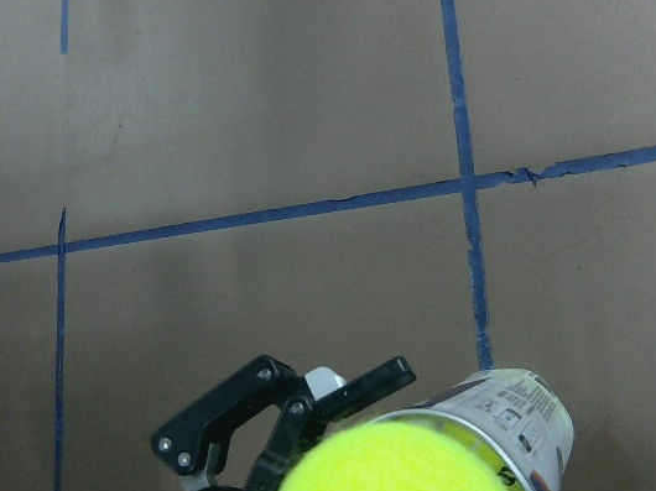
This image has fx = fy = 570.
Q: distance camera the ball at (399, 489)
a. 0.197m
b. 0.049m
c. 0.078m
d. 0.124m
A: d. 0.124m
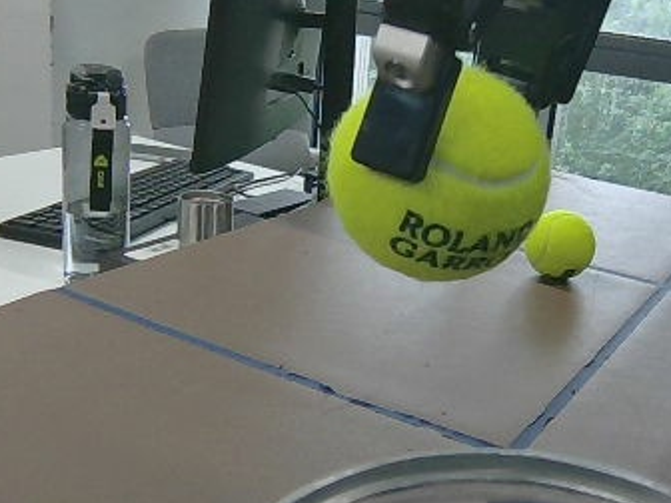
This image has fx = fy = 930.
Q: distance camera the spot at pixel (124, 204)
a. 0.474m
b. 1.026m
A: b. 1.026m
